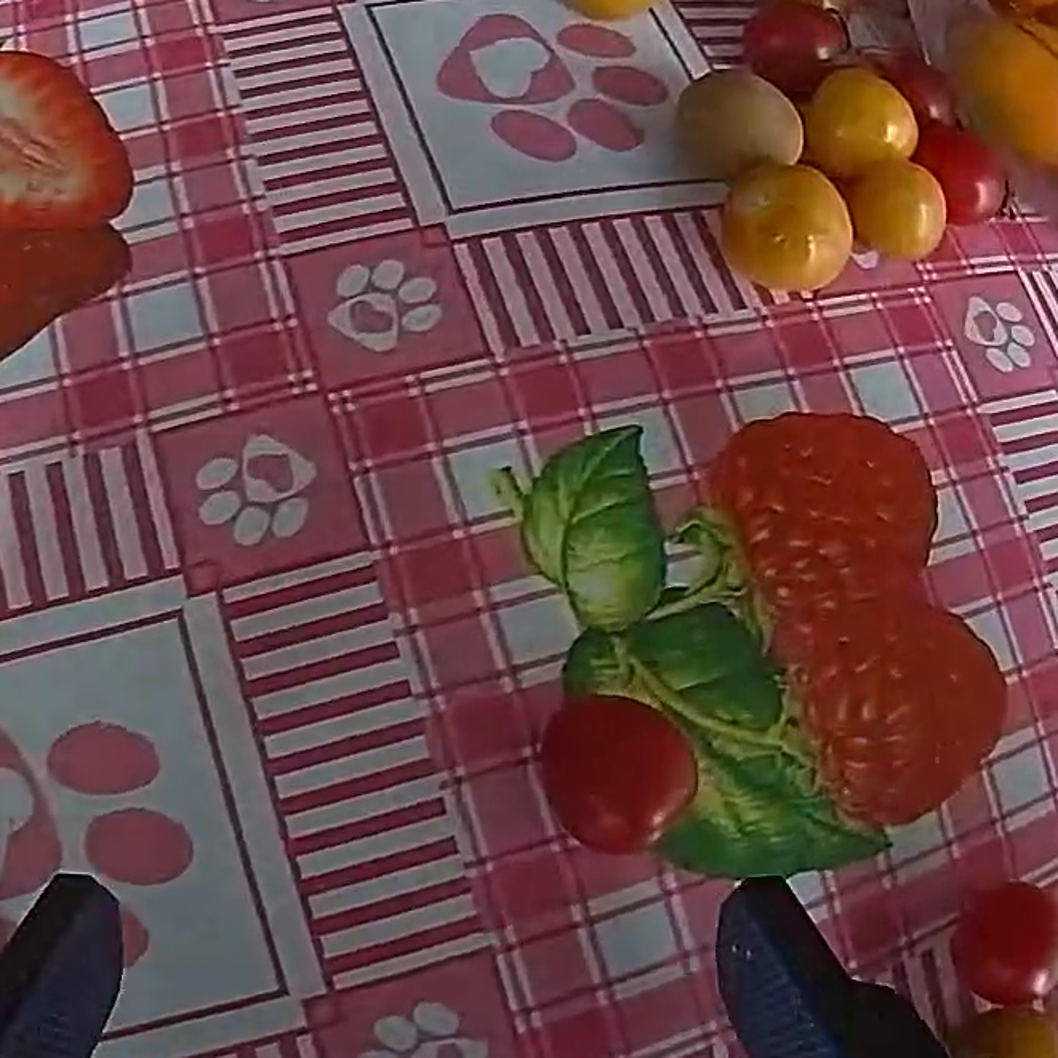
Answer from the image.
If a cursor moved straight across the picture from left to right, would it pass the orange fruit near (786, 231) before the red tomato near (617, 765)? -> No
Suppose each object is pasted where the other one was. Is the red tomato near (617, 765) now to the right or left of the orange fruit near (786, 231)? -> Right
